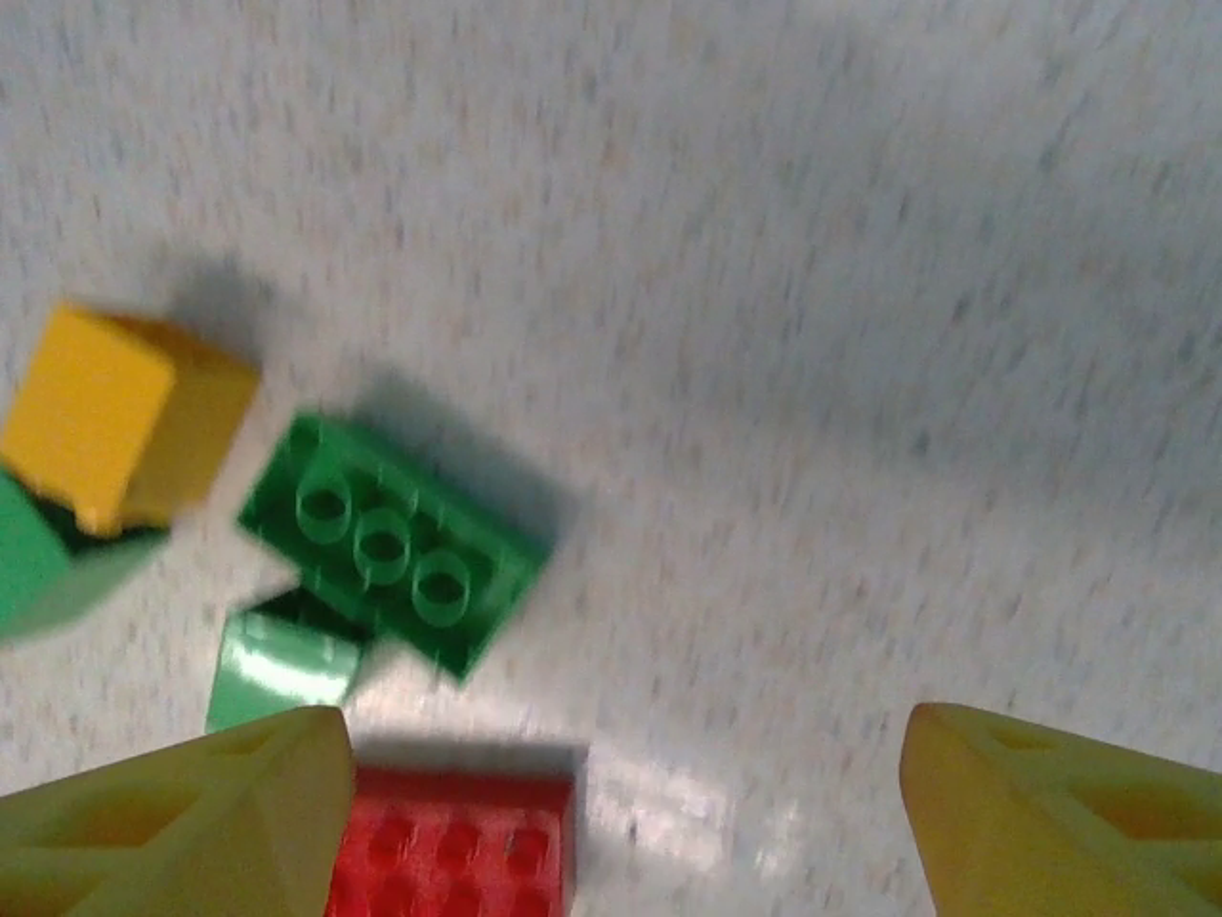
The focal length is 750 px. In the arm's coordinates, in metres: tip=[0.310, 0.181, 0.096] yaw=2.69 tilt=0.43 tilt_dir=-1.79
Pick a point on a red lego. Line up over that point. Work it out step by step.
Red lego: at (440, 845)
Where the gripper would land: (661, 598)
Offset right in the picture ≈ -0.050 m
Offset up in the picture ≈ -0.054 m
Picture right, in the arm's axes = (cos(yaw), sin(yaw)) = (cos(2.69), sin(2.69)) = (-0.900, 0.436)
Picture up, in the arm's axes = (-sin(yaw), cos(yaw)) = (-0.436, -0.900)
Move = offset right * picture right + offset up * picture up = -0.050 * (-0.900, 0.436) + (-0.054) * (-0.436, -0.900) = (0.069, 0.027) m
New position = tip + move = (0.310, 0.181) + (0.069, 0.027) = (0.379, 0.208) m
Distance to move = sqrt(0.069^2 + 0.027^2) = 0.074 m
Lined up before moving (within 0.02 m)? 0.074 >= 0.02, so no
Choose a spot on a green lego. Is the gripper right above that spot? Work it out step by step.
Green lego: at (396, 549)
Where the gripper would land: (661, 598)
Offset right in the picture ≈ -0.059 m
Offset up in the picture ≈ 0.014 m
Picture right, in the arm's axes = (cos(yaw), sin(yaw)) = (cos(2.69), sin(2.69)) = (-0.900, 0.436)
Picture up, in the arm's axes = (-sin(yaw), cos(yaw)) = (-0.436, -0.900)
Move = offset right * picture right + offset up * picture up = -0.059 * (-0.900, 0.436) + 0.014 * (-0.436, -0.900) = (0.047, -0.038) m
New position = tip + move = (0.310, 0.181) + (0.047, -0.038) = (0.357, 0.143) m
Distance to move = sqrt(0.047^2 + (-0.038)^2) = 0.060 m
Lined up (within 0.02 m)? 0.060 >= 0.02, so no
